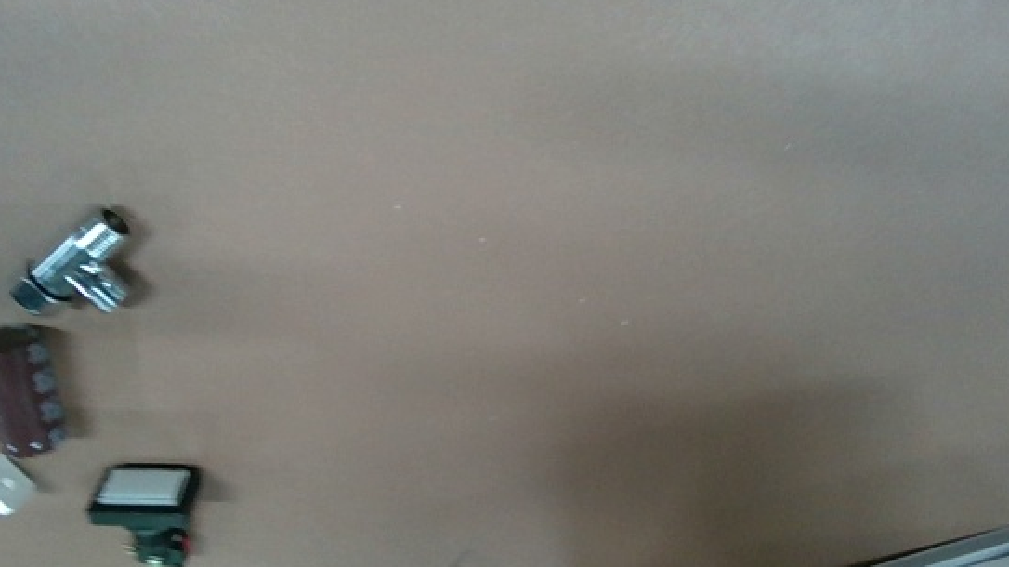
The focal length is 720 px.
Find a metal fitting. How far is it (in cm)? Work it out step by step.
Pixel: (77, 263)
Edges: (58, 246), (110, 309)
Size in the image = √((110 - 58)² + (309 - 246)²) = 82 px
Actual size ≈ 3.5 cm
Depth = focal length · actual size / size in the image = 720 · 3.5 / 82 = 30.7 cm
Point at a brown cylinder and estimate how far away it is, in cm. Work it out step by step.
Pixel: (17, 393)
Edges: (3, 328), (39, 455)
Size in the image = √((39 - 3)² + (455 - 328)²) = 132 px
Actual size ≈ 6.5 cm
Depth = focal length · actual size / size in the image = 720 · 6.5 / 132 = 35.5 cm
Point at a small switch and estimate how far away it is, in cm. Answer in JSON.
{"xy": [140, 504], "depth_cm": 36.9}
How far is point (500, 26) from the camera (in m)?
0.302
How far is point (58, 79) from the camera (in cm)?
30.4
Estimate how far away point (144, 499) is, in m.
0.370
